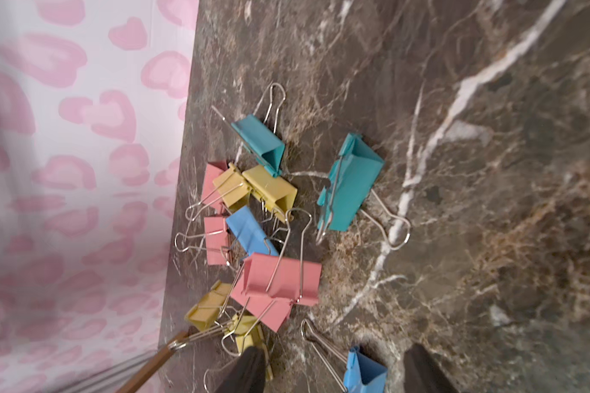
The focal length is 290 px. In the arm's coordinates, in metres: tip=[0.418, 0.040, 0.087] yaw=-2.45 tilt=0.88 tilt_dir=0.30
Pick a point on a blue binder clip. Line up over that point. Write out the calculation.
Blue binder clip: at (362, 384)
Going straight down, the gripper lands at: (441, 291)
Error right in the picture ≈ -0.035 m
Error up in the picture ≈ -0.062 m
Picture right, in the arm's axes = (cos(yaw), sin(yaw)) = (cos(-2.45), sin(-2.45)) = (-0.770, -0.638)
Picture up, in the arm's axes = (-sin(yaw), cos(yaw)) = (0.638, -0.770)
Move = error right × picture right + error up × picture up = -0.035 × (-0.770, -0.638) + (-0.062) × (0.638, -0.770) = (-0.013, 0.070) m
Target = tip + move = (0.418, 0.040) + (-0.013, 0.070) = (0.405, 0.110) m
Length of the move = √((-0.013)² + 0.070²) = 0.071 m
Lined up already (within 0.02 m)? 0.071 ≥ 0.02, so no
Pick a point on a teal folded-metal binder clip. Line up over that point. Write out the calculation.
Teal folded-metal binder clip: at (262, 143)
Going straight down, the gripper lands at: (441, 291)
Error right in the picture ≈ -0.133 m
Error up in the picture ≈ 0.068 m
Picture right, in the arm's axes = (cos(yaw), sin(yaw)) = (cos(-2.45), sin(-2.45)) = (-0.770, -0.638)
Picture up, in the arm's axes = (-sin(yaw), cos(yaw)) = (0.638, -0.770)
Move = error right × picture right + error up × picture up = -0.133 × (-0.770, -0.638) + 0.068 × (0.638, -0.770) = (0.146, 0.032) m
Target = tip + move = (0.418, 0.040) + (0.146, 0.032) = (0.564, 0.072) m
Length of the move = √(0.146² + 0.032²) = 0.149 m
Lined up already (within 0.02 m)? 0.149 ≥ 0.02, so no
